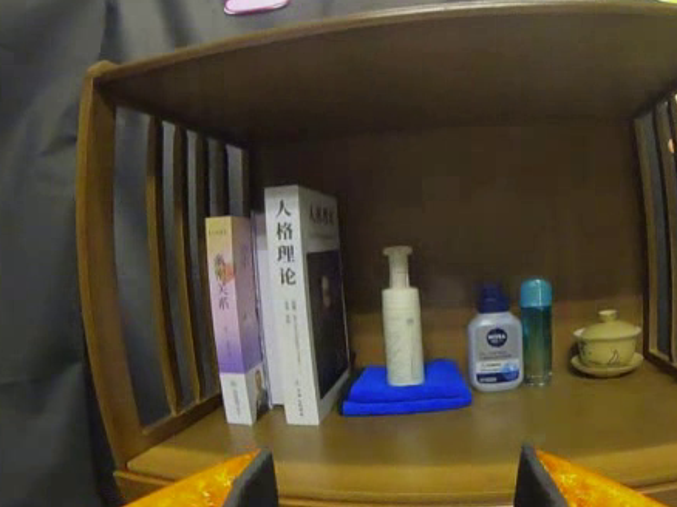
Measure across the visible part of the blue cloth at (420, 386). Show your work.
Real span ≈ 12.7 cm
Edge pixels: (348, 395), (466, 382)
Span in pixels = √((466 − 348)² + (395 − 382)²) = 119 px
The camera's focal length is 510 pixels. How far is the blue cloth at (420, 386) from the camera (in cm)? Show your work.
Depth = focal length × real span / span in pixels = 510 × 12.7 / 119 = 54.4 cm
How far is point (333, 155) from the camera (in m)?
0.695
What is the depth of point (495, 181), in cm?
66.7
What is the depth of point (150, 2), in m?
1.054
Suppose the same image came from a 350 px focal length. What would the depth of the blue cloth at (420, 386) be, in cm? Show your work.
Depth = focal length × real span / span in pixels = 350 × 12.7 / 119 = 37.4 cm
